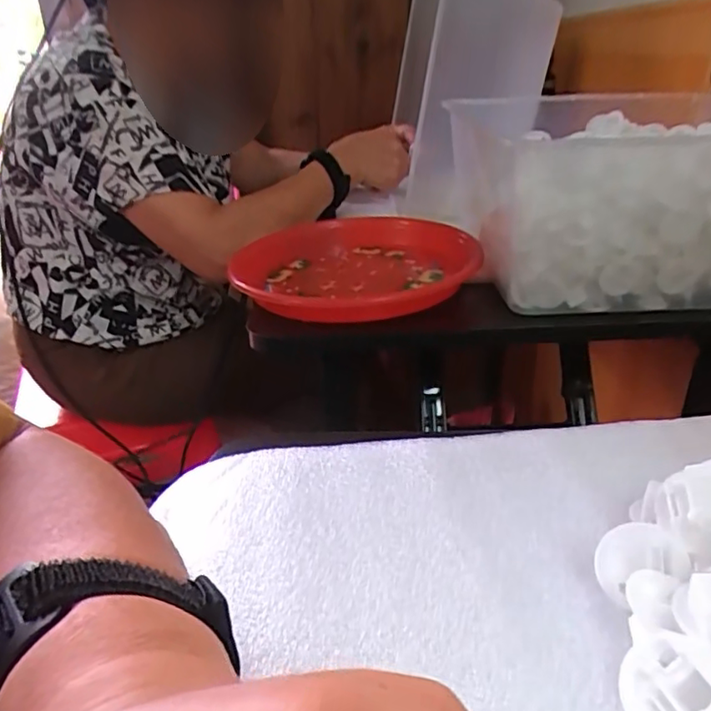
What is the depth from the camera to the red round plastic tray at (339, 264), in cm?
58.2
